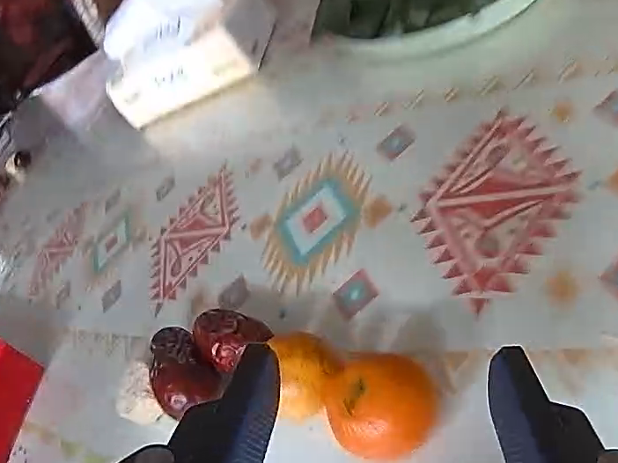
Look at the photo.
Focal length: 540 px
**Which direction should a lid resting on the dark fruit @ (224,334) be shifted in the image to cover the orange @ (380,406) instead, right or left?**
right

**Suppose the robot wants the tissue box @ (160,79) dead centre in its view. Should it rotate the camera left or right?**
left

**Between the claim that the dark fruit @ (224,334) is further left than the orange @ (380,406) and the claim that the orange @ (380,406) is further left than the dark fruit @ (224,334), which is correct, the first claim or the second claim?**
the first claim

